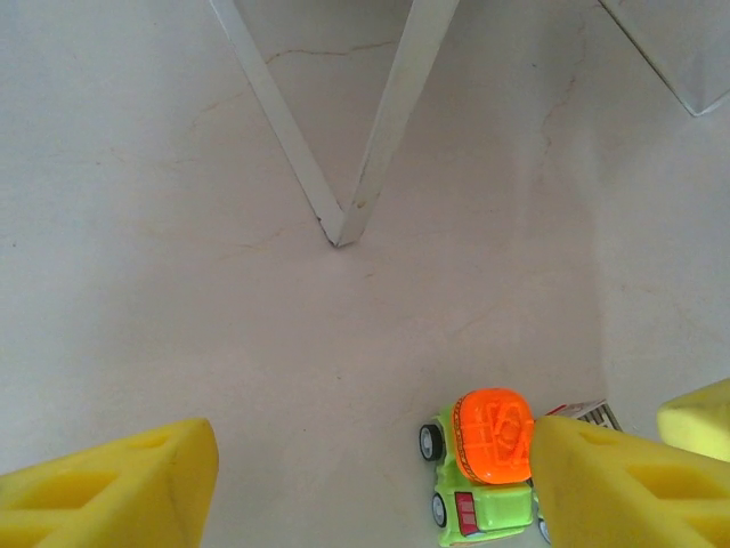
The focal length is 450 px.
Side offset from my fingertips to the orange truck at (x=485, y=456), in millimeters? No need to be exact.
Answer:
35 mm right.
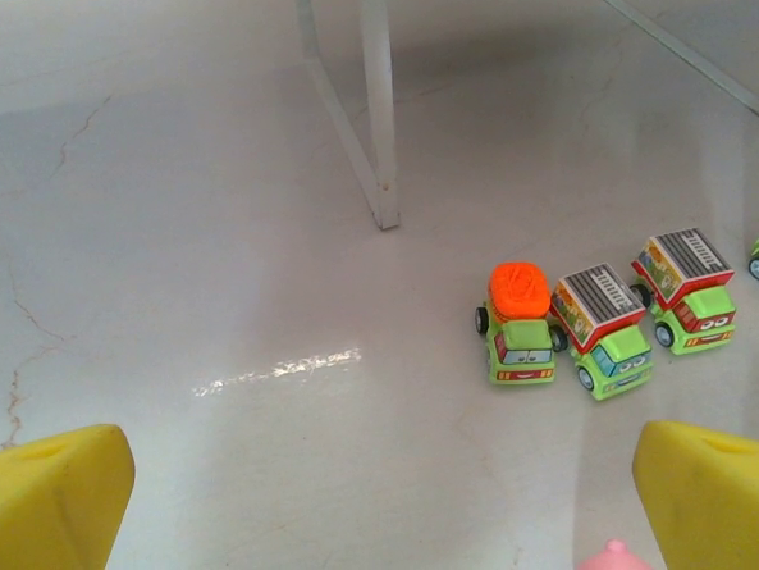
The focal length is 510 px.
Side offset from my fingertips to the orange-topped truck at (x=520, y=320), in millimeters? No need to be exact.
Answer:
62 mm right.
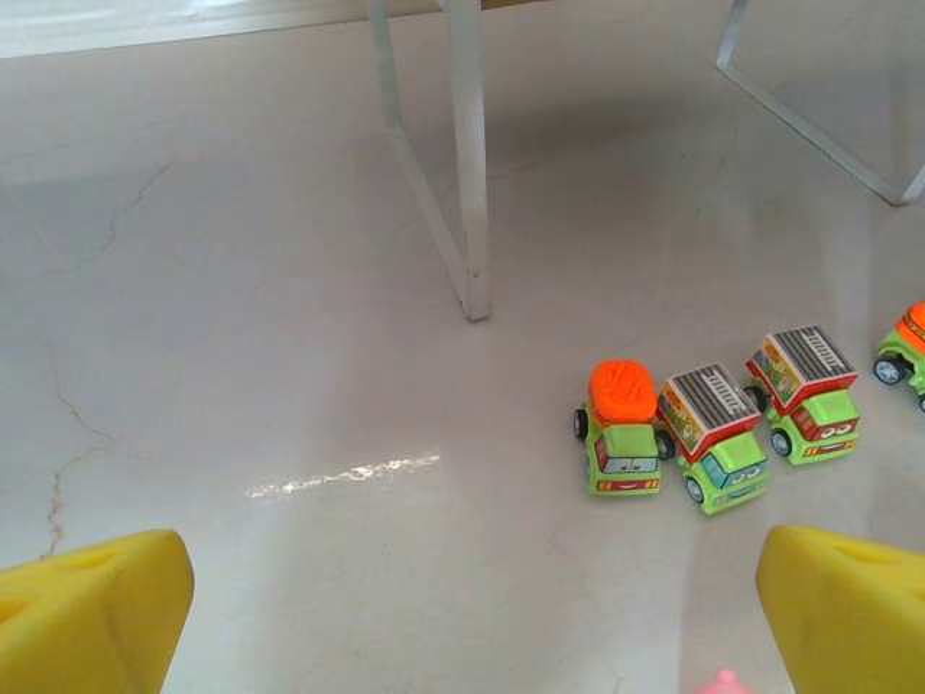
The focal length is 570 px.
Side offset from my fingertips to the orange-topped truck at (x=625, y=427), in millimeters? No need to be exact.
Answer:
61 mm right.
